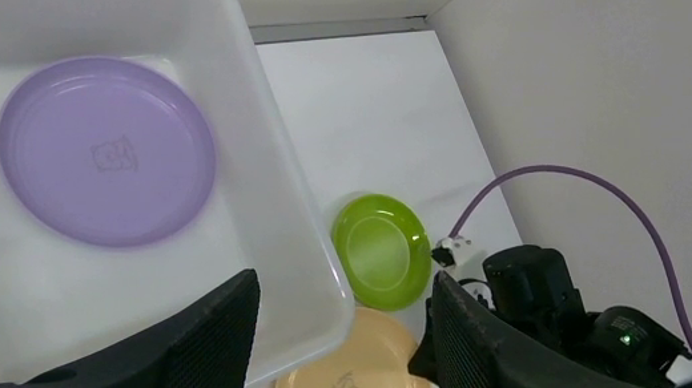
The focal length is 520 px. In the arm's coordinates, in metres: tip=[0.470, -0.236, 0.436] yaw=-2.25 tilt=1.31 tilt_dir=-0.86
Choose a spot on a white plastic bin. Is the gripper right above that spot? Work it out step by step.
White plastic bin: pixel (33, 299)
Spot straight below the gripper: (108, 372)
Error right in the image ≈ -0.071 m
Error up in the image ≈ 0.057 m
Image right, in the arm's axes = (cos(yaw), sin(yaw)) = (cos(-2.25), sin(-2.25)) = (-0.628, -0.778)
Image up, in the arm's axes = (-sin(yaw), cos(yaw)) = (0.778, -0.628)
Move = error right × image right + error up × image up = -0.071 × (-0.628, -0.778) + 0.057 × (0.778, -0.628) = (0.089, 0.019) m
Goal = tip + move = (0.470, -0.236) + (0.089, 0.019) = (0.559, -0.217) m
Length of the move = √(0.089² + 0.019²) = 0.091 m
Lined up (within 0.02 m)? 0.091 ≥ 0.02, so no
